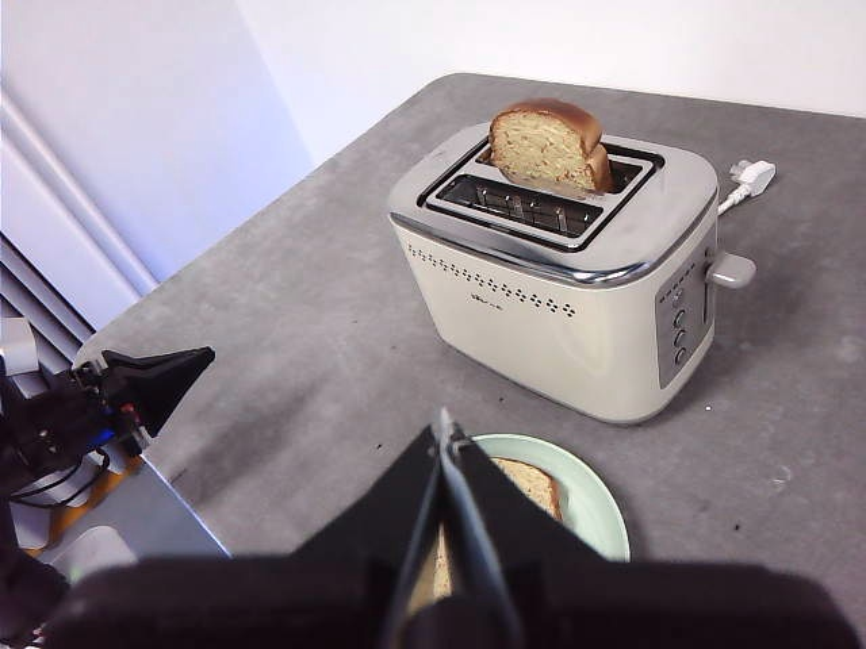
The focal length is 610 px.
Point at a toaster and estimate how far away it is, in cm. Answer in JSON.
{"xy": [556, 298], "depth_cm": 41.6}
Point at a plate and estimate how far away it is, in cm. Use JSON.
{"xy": [589, 494], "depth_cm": 47.5}
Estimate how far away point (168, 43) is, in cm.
130.3
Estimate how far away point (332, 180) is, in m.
0.95
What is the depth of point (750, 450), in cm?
47.2
